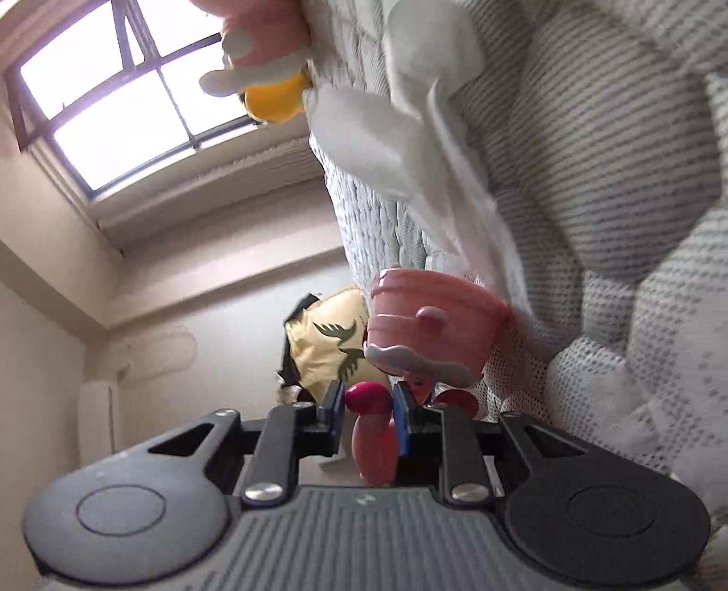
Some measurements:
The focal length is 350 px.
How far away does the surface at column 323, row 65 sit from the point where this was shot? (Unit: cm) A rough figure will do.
49 centimeters
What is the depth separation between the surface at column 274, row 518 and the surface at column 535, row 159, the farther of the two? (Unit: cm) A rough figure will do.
5 centimeters
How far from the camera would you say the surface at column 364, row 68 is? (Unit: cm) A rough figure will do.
26 centimeters
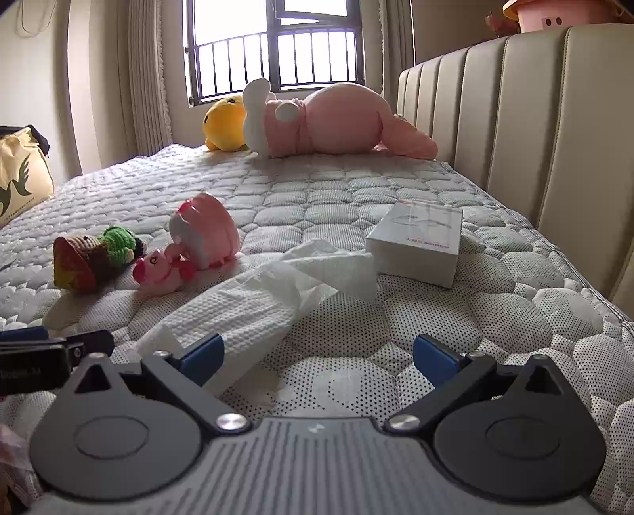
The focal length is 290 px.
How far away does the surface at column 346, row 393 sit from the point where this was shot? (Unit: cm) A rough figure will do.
15 centimeters
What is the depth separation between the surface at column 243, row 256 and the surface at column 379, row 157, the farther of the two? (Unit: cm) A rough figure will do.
39 centimeters
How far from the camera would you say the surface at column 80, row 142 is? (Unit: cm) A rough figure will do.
132 centimeters
